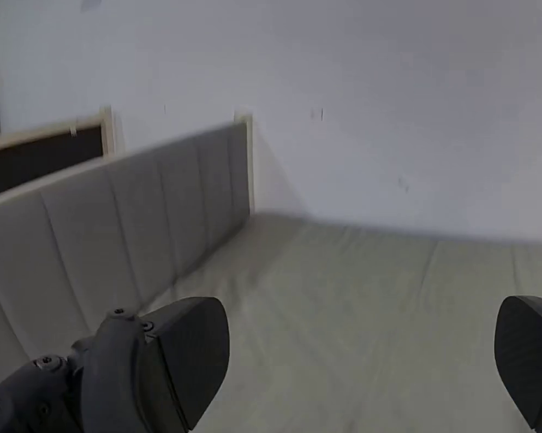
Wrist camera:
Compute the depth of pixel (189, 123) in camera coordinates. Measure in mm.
1288 millimetres
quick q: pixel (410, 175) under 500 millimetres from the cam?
no
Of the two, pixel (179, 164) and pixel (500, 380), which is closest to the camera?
pixel (500, 380)
